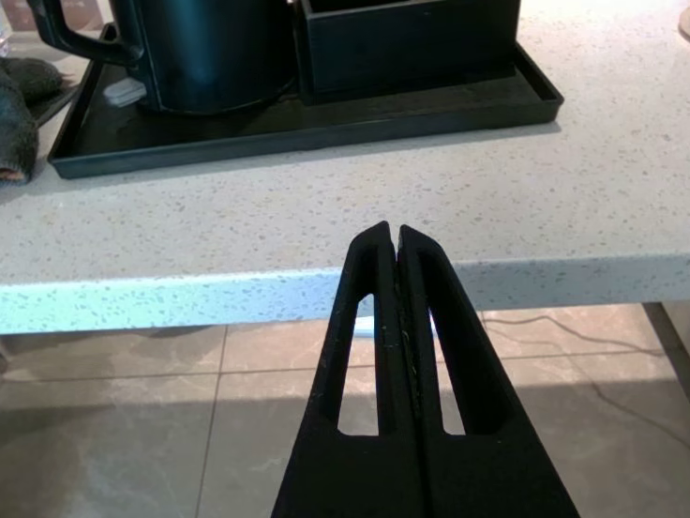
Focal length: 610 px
Prompt: Is the tall matte-black kettle at x=201, y=17 or the point at x=629, y=284 the nearer one?
Options: the tall matte-black kettle at x=201, y=17 | the point at x=629, y=284
Response: the point at x=629, y=284

Prompt: Distance between the tall matte-black kettle at x=201, y=17 and the point at x=94, y=381 please
Options: 556 mm | 256 mm | 1207 mm
Response: 1207 mm

Prompt: How far away from the viewer does the point at x=280, y=257 sit?
Options: 802 mm | 528 mm | 348 mm
Response: 348 mm

Prompt: distance camera the point at x=345, y=69
Options: 471 mm | 2085 mm | 991 mm | 224 mm
Response: 471 mm

Prompt: What's the z-distance of the point at x=133, y=431 from the camera?
Options: 4496 mm | 1326 mm | 8279 mm | 2442 mm
Response: 1326 mm

Prompt: Looking at this photo, what's the depth of the point at x=94, y=381?
Options: 1429 mm | 978 mm | 669 mm
Response: 1429 mm

Prompt: How far is the point at x=6, y=287 from where the picture was taken?
Options: 562 mm | 346 mm | 913 mm | 213 mm
Response: 346 mm

